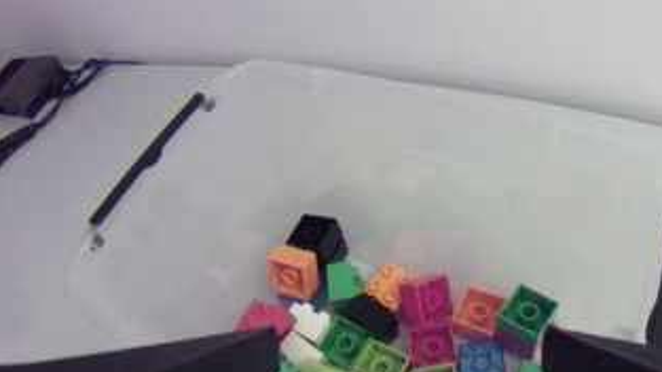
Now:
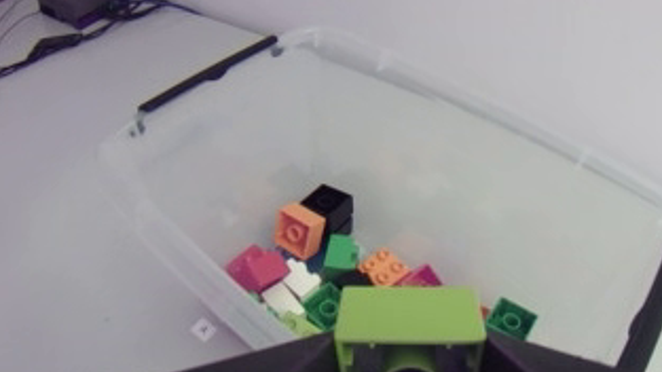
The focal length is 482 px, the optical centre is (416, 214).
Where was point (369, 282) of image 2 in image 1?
[377, 305]
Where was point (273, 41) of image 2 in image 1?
[201, 98]
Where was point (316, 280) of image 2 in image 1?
[324, 318]
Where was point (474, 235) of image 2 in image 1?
[469, 230]
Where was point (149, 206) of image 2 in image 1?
[126, 329]
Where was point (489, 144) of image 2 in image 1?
[455, 140]
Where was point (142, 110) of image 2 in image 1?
[93, 224]
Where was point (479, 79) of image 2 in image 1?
[434, 47]
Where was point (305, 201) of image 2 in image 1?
[291, 239]
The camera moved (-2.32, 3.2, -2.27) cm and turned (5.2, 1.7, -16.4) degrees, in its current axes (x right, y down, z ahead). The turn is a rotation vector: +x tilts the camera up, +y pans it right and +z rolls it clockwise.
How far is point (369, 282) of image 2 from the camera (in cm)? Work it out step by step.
In image 1: (377, 305)
Lens distortion: small
Corrected for the turn = (377, 305) rotated by (-5.2, -1.7, 16.4) degrees = (331, 334)
Parallax in y = 334 - 282 = 52 px
Pixels from centre = 334 - 214 = 120 px
Depth = (focal length * move down - pixels from centre * move ahead) / parallax = (482 * 3.2 - 120 * (-2.27)) / 52 = (1542.4 - (-272.4)) / 52 = 1814.8 / 52 = 34.9 cm
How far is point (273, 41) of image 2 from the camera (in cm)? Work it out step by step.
In image 1: (201, 98)
Lens distortion: too large to triangulate
Depth by eye: about 29.6 cm
